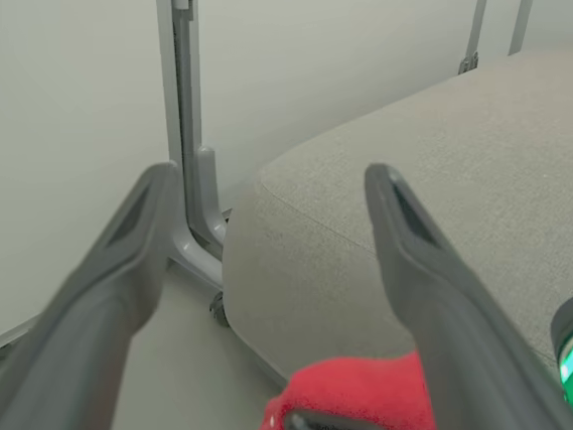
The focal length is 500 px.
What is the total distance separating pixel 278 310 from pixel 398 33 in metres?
0.866

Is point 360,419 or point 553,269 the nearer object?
point 360,419

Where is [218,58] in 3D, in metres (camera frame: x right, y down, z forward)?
(-0.115, -0.266, 0.813)

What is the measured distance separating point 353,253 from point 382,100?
865 millimetres

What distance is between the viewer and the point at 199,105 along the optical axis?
831mm

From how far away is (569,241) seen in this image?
46.1cm

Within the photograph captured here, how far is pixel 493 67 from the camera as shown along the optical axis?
0.951 meters

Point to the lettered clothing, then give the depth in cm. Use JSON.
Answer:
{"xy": [345, 402], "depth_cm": 15.4}

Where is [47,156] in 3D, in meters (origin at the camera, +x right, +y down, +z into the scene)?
(-0.327, -0.080, 0.668)

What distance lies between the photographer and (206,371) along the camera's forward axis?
796 mm

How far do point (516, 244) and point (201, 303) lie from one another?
59.2 centimetres

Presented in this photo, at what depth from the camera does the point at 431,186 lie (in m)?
0.543

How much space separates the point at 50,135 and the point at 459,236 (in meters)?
0.535

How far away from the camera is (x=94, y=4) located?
61.9 centimetres

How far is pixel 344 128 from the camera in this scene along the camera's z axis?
2.343 feet

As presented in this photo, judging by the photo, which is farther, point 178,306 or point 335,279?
point 178,306

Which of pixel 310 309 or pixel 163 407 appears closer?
pixel 310 309

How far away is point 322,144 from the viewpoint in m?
0.660
